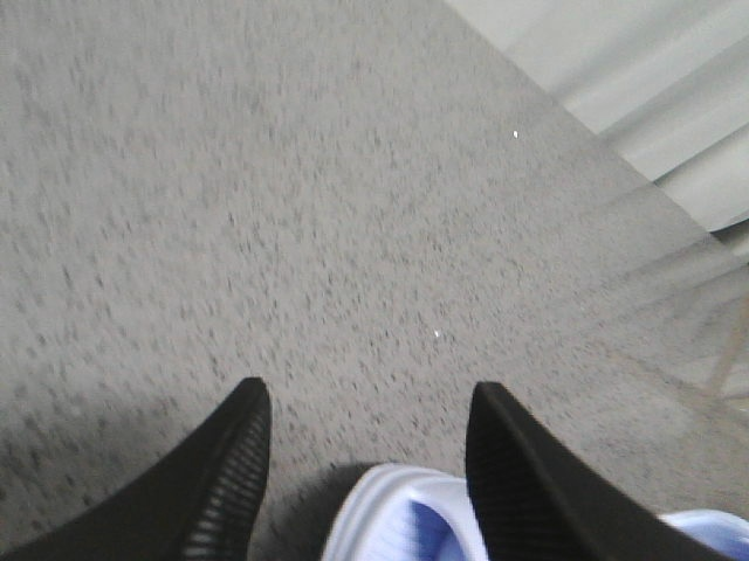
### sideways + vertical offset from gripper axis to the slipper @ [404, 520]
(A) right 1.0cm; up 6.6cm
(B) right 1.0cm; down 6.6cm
(B) right 1.0cm; down 6.6cm

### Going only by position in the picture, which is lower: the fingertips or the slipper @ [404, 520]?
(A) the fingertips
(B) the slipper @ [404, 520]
(B) the slipper @ [404, 520]

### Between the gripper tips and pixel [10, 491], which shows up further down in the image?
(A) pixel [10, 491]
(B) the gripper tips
(A) pixel [10, 491]

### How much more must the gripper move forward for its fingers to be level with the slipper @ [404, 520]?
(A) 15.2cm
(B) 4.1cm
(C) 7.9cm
(B) 4.1cm

